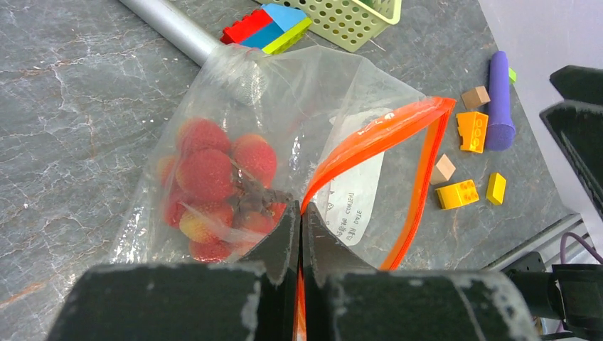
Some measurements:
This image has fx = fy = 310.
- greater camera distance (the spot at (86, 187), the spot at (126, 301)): The spot at (86, 187)
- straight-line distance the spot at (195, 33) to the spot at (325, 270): 31.6 cm
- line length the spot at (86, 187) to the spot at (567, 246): 77.1 cm
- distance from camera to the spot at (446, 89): 53.7 cm
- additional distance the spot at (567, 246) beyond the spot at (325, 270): 50.7 cm
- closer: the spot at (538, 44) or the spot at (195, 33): The spot at (195, 33)
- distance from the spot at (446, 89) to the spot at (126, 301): 59.3 cm
